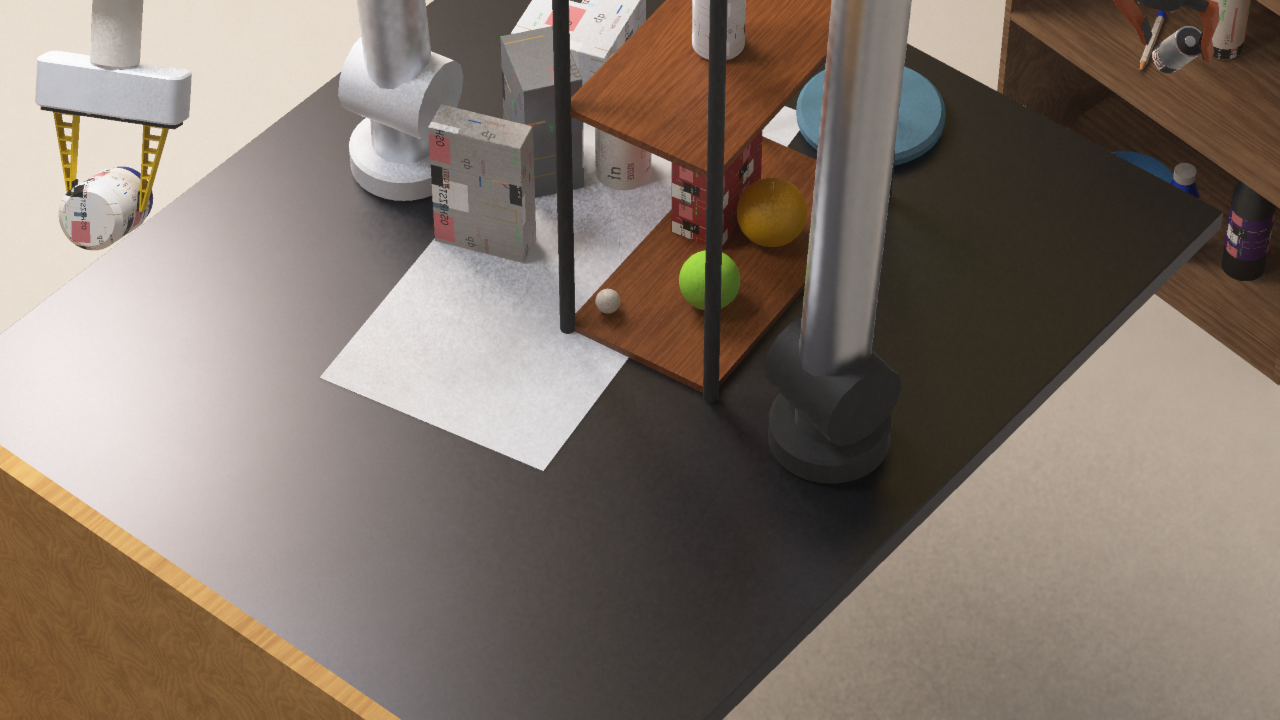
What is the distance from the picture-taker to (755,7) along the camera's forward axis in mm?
3731

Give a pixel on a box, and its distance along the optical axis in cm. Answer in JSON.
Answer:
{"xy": [483, 183], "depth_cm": 386.4}

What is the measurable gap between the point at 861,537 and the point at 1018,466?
3.800 feet

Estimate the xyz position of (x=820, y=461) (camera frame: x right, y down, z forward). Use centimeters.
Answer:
(18.2, 10.3, 369.6)

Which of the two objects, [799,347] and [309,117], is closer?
[799,347]

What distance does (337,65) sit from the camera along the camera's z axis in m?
5.325

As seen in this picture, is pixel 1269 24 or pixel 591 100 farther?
pixel 1269 24

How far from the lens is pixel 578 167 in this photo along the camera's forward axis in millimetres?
3986

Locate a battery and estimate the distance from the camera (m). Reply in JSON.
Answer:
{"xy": [1177, 50], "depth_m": 3.685}

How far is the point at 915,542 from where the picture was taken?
15.446ft

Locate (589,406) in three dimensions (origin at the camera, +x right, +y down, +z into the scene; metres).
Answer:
(-0.052, 0.048, 3.791)

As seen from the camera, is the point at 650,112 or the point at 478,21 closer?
the point at 650,112

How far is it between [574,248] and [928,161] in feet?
1.353

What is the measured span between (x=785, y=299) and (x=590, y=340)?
0.213 m

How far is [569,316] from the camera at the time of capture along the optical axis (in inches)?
151.28

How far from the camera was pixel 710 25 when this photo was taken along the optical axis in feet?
11.211

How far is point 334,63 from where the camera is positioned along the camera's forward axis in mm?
5328

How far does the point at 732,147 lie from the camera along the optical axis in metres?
3.591

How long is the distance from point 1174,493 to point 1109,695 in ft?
1.148
